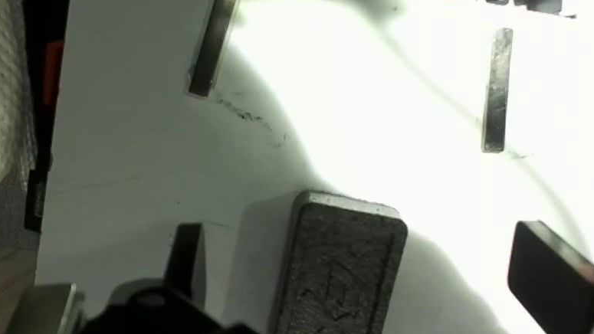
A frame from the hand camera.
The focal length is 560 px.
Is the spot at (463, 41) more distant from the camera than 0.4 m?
no
